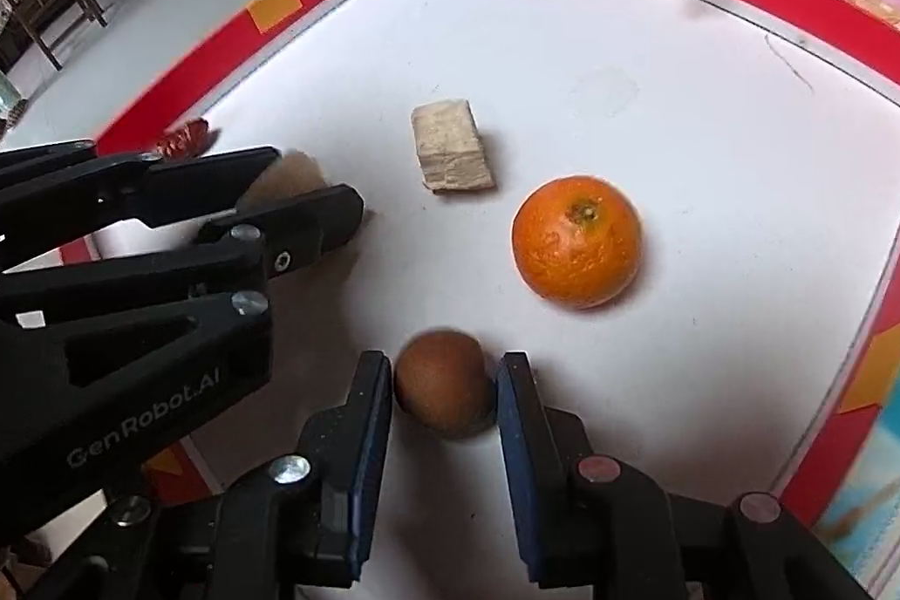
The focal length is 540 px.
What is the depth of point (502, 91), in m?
0.186
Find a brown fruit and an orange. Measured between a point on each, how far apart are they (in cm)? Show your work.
Brown fruit: pixel (441, 376), depth ≈ 11.1 cm
Orange: pixel (577, 234), depth ≈ 11.8 cm
Gap in the image plane ≈ 4.3 cm
Depth gap = 11.8 - 11.1 = 0.7 cm
Straight-line distance = √(gap in the image plane² + depth gap²) = √(4.3² + 0.7²) = 4.4 cm
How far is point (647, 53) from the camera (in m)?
0.182
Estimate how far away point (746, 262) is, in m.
0.132
